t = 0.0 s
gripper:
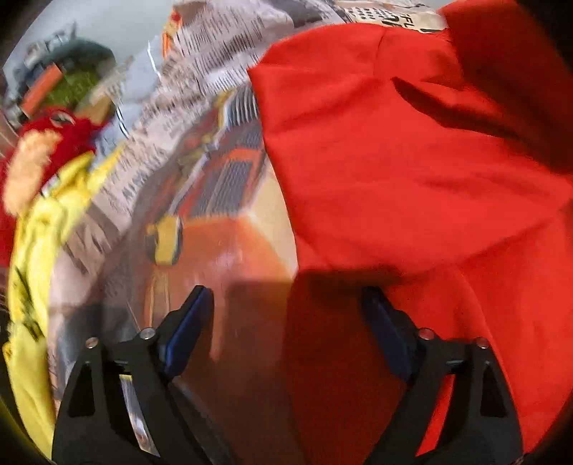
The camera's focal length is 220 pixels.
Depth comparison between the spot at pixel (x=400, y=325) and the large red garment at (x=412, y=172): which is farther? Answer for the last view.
The large red garment at (x=412, y=172), by depth.

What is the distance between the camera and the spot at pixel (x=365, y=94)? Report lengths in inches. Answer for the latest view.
I'd say 5.7 inches.

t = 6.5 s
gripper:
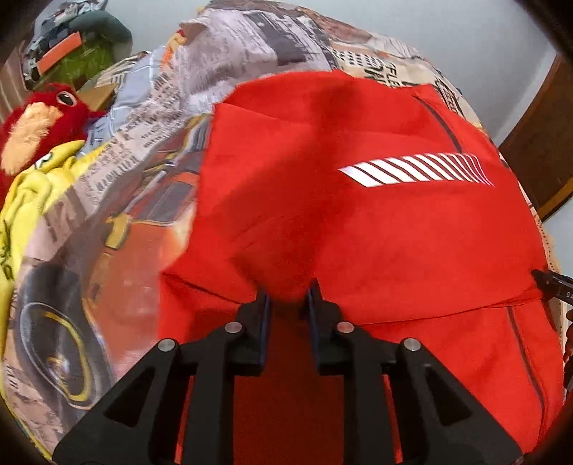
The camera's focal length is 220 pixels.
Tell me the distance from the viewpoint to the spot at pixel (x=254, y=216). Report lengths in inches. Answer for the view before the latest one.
It's roughly 5.3 inches from the lens.

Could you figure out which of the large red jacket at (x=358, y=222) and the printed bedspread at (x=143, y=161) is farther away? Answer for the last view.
The printed bedspread, by depth.

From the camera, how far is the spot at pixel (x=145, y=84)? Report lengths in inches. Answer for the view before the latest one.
The camera is 7.8 inches from the spot at pixel (x=145, y=84).

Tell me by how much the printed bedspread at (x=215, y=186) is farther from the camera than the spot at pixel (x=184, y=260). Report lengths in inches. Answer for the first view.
The printed bedspread at (x=215, y=186) sits 1.1 inches further back.

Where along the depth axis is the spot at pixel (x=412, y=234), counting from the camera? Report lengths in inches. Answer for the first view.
The camera is 3.7 inches from the spot at pixel (x=412, y=234).

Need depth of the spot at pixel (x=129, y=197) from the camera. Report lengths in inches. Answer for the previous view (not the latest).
About 6.2 inches.

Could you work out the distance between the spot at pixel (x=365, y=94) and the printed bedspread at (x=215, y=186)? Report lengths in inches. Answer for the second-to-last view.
I get 5.5 inches.

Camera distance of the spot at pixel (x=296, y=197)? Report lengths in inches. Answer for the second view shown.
Looks like 5.9 inches.

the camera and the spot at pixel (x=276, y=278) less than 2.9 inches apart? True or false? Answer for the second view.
false

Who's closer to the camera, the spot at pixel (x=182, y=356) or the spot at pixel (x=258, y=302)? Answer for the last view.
the spot at pixel (x=182, y=356)

